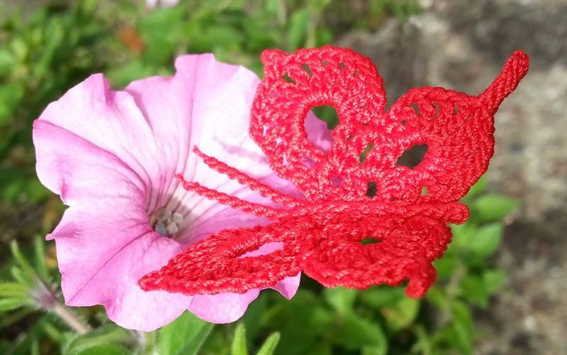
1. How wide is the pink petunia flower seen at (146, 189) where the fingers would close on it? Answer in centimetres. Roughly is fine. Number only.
7
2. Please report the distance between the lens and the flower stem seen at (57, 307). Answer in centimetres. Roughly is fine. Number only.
21
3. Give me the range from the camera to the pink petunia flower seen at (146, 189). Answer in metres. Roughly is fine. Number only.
0.20
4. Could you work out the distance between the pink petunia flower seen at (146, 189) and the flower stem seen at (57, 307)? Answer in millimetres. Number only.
43
